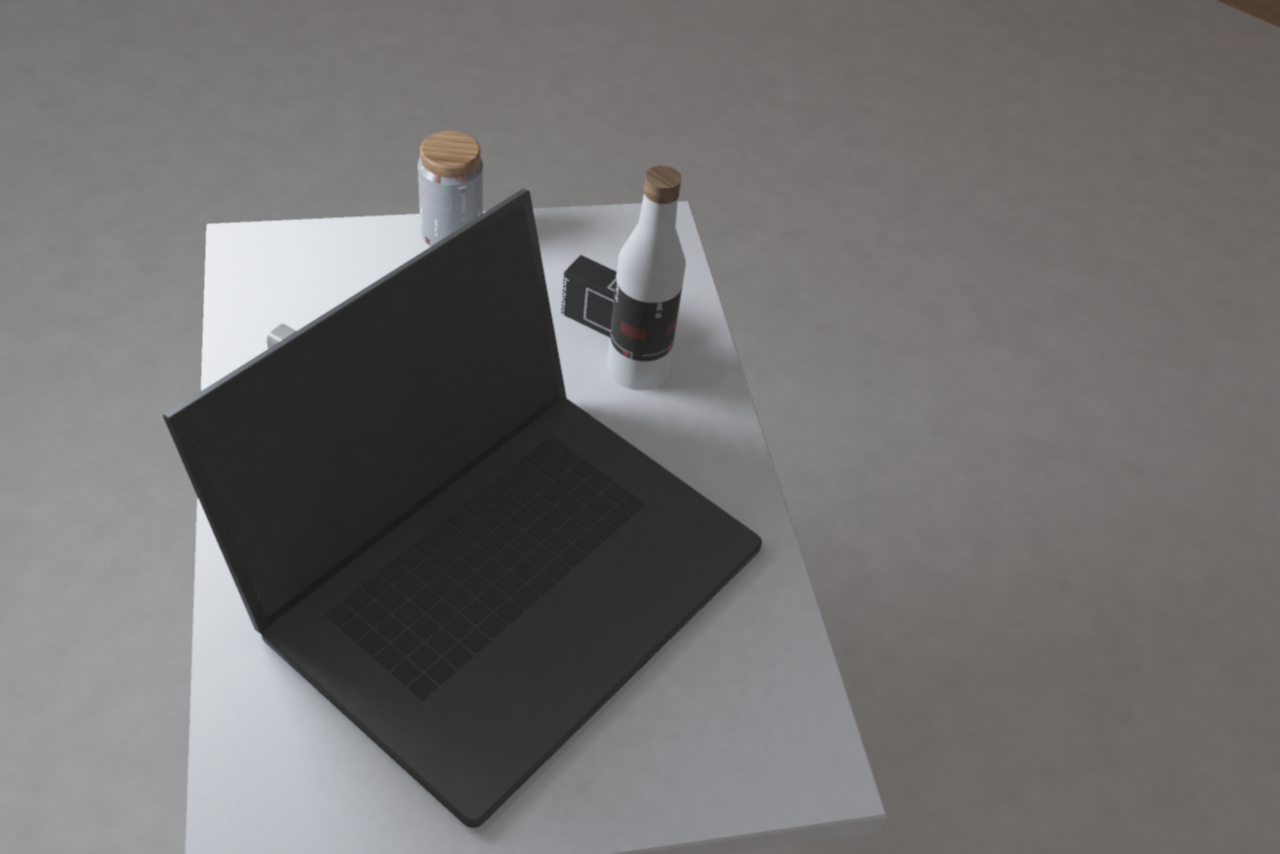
1. Please report the distance between the lens and the laptop at (449, 517). Answer in mm. Reply in plain English.
The image puts the laptop at (449, 517) at a depth of 1116 mm.
2. Which has the larger depth value, point (471, 362) or point (780, 445)? Reply in plain English.
In this photo, of point (471, 362) and point (780, 445), the more distant one is point (780, 445).
3. From the camera, how far is the bottle at (648, 288)? Answer in mm. Reply in plain English.
Along the camera's viewing axis, the bottle at (648, 288) is 1151 mm out.
4. What's the as-the-crow-flies distance from point (509, 645) to the bottle at (648, 288)? Answer in mm. Reply in plain English.
The straight-line distance between point (509, 645) and the bottle at (648, 288) is 332 mm.
